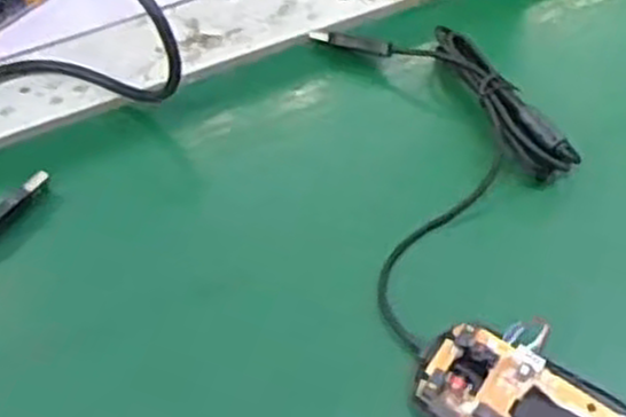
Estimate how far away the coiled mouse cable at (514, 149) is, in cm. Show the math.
Edges: (337, 32), (418, 357)
Actual size ≈ 16.9 cm
Apparent size = √((418 - 337)² + (357 - 32)²) = 335 px
Focal length ≈ 920 px
Distance = focal length · actual size / apparent size = 920 · 16.9 / 335 = 46.4 cm
